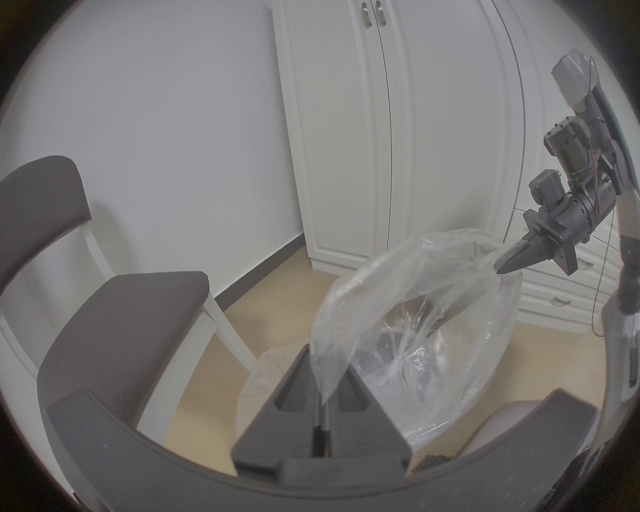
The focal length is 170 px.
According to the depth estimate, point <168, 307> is 0.166 m from the camera.
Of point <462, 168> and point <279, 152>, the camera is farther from point <279, 152>.
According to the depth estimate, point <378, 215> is 0.590 m from the camera.
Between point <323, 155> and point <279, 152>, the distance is 0.381 m.
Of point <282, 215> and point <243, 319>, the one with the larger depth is point <282, 215>.
